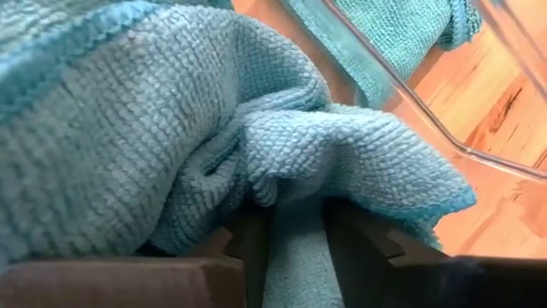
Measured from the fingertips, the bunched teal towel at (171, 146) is two inches away.
